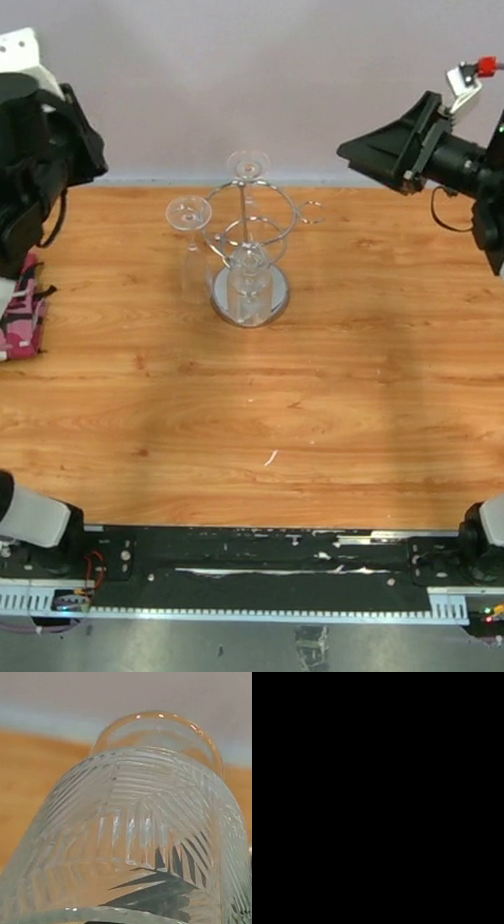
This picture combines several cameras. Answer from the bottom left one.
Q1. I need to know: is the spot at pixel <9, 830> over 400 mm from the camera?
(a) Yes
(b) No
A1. (a) Yes

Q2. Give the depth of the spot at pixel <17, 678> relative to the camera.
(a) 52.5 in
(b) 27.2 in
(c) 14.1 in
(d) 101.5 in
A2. (b) 27.2 in

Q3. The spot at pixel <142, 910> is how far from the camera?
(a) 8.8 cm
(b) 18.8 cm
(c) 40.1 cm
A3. (a) 8.8 cm

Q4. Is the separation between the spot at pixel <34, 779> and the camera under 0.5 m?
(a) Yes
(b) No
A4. (b) No

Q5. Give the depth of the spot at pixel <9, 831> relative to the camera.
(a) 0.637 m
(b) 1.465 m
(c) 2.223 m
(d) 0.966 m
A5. (a) 0.637 m

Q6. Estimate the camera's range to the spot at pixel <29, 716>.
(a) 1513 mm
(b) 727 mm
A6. (b) 727 mm

